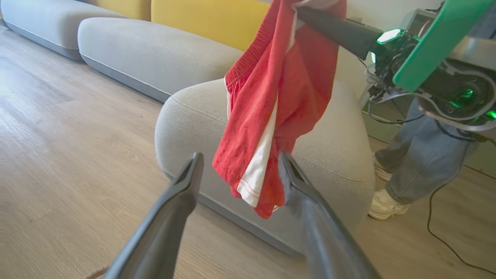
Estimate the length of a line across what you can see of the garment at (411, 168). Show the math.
Physical span ≈ 29.3 cm
Edges: (388, 192), (445, 134)
Apparent span = √((445 - 388)² + (192 - 134)²) = 81 px
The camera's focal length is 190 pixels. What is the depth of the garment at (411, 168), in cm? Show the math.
Depth = focal length · physical span / apparent span = 190 · 29.3 / 81 = 68.7 cm
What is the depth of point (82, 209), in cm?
52.6
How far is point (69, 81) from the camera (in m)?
1.096
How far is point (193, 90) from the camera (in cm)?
52.0
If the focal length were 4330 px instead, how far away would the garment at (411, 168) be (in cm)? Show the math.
Depth = focal length · physical span / apparent span = 4330 · 29.3 / 81 = 1566.3 cm
